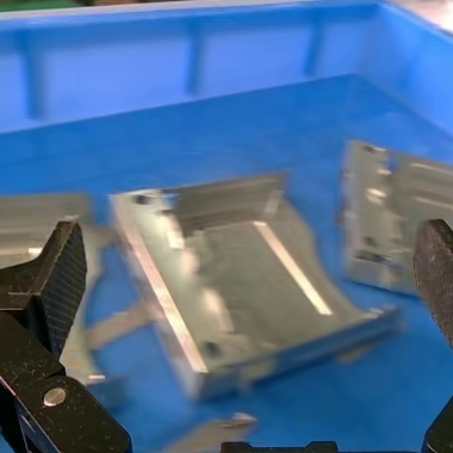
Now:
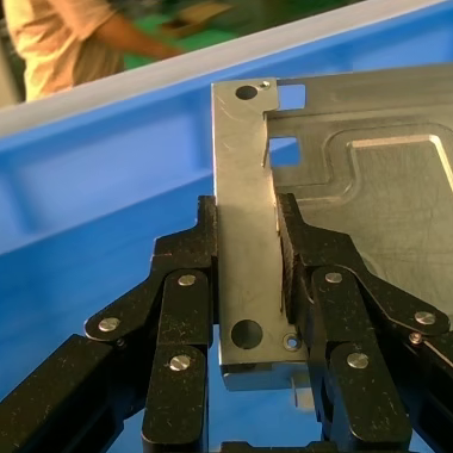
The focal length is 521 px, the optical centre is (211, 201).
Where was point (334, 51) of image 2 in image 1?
[183, 22]
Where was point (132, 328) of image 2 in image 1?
on the gripper
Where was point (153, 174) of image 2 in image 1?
out of view
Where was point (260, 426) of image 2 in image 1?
hidden
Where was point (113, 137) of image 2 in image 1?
out of view
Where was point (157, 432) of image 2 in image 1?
on the gripper
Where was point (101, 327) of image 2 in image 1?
on the gripper
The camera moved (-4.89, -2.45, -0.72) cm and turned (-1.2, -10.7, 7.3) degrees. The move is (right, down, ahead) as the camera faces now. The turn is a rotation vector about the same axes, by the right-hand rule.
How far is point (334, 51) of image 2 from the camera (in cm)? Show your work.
Same point in image 1: (183, 22)
Lens distortion: small
Without the rotation = (183, 22) rotated by (1.2, 10.7, -7.3) degrees = (257, 8)
Parallax in x = 257 - 334 = -77 px
Pixels from centre = 257 - 211 = 46 px
Depth = (focal length × move right - pixels from centre × move ahead) / parallax = (521 × (-4.89) - 46 × (-0.72)) / (-77) = (-2547.69 - (-33.12)) / (-77) = -2514.57 / (-77) = 32.7 cm
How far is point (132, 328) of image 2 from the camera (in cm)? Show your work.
Same point in image 1: it moves with the camera, so can't triangulate
Estimated depth ≈ 10.5 cm
